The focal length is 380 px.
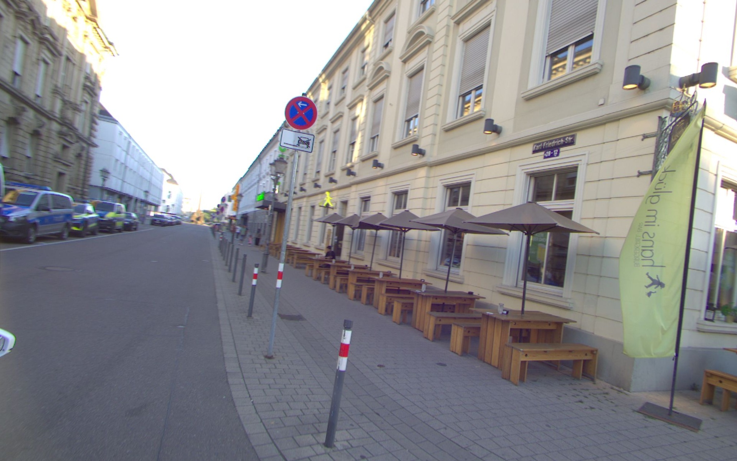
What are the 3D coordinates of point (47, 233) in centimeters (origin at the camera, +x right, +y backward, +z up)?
(-1202, -1412, 27)

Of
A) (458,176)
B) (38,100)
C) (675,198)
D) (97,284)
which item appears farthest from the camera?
(38,100)

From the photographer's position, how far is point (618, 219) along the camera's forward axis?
5.79 meters

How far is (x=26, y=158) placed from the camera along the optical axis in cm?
2713

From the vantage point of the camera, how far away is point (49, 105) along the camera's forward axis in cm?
2829

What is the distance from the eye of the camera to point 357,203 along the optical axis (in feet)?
51.8

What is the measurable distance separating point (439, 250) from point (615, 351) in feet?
17.4

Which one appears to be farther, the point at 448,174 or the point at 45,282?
the point at 448,174

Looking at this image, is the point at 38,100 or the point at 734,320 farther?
the point at 38,100

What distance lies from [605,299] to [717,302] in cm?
234

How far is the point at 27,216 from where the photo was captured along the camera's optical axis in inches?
492

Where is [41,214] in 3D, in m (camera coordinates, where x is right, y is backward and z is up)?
(-11.67, -13.43, 0.88)

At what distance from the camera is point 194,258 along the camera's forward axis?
16216 millimetres

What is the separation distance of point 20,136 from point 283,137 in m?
29.9

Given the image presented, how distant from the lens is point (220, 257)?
18644 mm

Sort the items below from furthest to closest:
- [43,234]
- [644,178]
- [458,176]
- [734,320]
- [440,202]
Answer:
[43,234], [440,202], [458,176], [734,320], [644,178]

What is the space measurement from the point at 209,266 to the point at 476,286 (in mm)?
10344

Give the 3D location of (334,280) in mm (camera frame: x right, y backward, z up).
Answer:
(-1149, -12242, -1227)

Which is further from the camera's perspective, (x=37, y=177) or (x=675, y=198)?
(x=37, y=177)

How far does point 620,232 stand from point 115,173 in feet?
188

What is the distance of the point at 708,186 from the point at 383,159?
376 inches

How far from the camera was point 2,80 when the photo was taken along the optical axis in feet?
71.7

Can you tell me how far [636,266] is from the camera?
4.49m
